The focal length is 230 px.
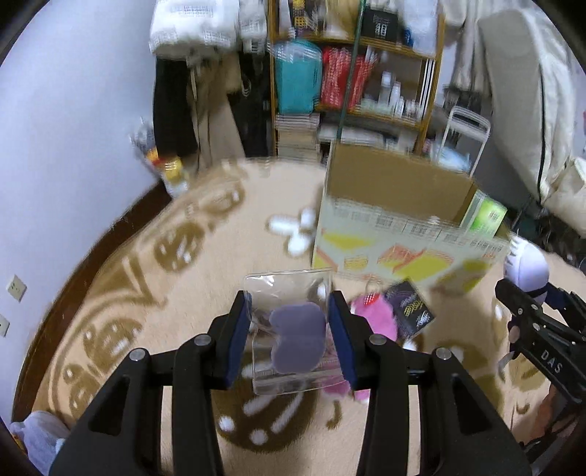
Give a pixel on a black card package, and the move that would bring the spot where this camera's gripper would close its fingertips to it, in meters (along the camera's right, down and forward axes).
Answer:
[410, 308], offset (0.136, 0.043, 0.090)

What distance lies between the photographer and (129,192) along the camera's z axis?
0.906 metres

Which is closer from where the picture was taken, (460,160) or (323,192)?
(323,192)

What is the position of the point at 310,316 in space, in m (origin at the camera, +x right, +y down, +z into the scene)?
(0.010, 0.040, 0.110)

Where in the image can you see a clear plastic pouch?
(289, 293)

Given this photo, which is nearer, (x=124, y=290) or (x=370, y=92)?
(x=124, y=290)

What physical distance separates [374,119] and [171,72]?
0.880 meters

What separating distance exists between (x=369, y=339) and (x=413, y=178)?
303mm

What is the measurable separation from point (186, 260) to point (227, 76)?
0.865m

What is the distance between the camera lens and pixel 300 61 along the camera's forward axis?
0.654 meters

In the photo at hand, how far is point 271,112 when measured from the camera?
0.896 meters

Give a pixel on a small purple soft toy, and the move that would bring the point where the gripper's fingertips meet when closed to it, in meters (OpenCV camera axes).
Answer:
(299, 337), offset (0.005, 0.016, -0.022)

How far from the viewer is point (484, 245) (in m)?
0.184

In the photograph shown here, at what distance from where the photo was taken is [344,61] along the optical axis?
2.153 ft

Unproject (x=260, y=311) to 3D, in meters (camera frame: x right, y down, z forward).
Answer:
(-0.016, 0.040, 0.119)

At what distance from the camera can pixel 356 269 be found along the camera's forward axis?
261 millimetres

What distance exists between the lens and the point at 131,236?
966 mm

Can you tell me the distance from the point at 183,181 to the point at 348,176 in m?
0.913

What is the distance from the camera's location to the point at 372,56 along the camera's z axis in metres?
0.630

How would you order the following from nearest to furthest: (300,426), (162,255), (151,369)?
(151,369) → (300,426) → (162,255)
